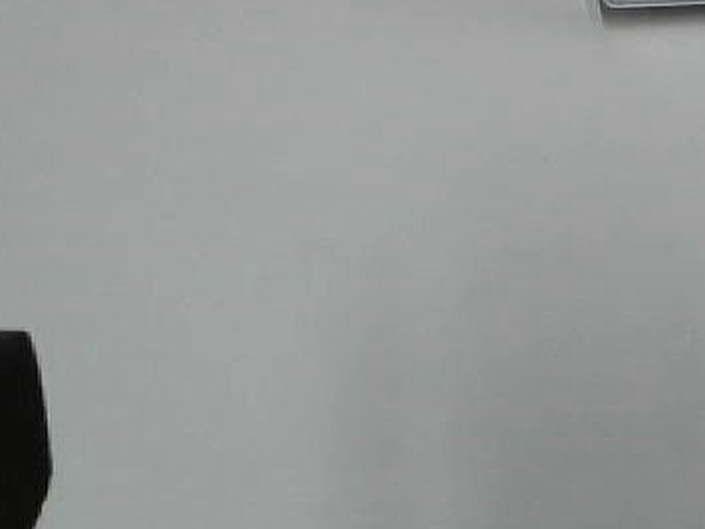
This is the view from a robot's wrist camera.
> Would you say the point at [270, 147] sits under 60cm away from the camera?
yes
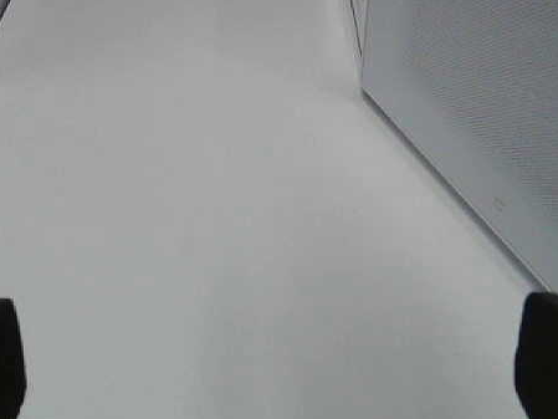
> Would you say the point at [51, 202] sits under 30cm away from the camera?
no
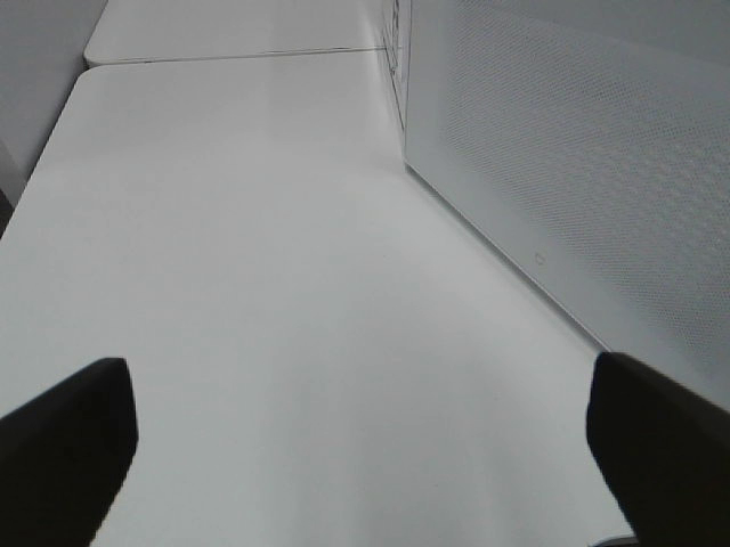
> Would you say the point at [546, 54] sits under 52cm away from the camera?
yes
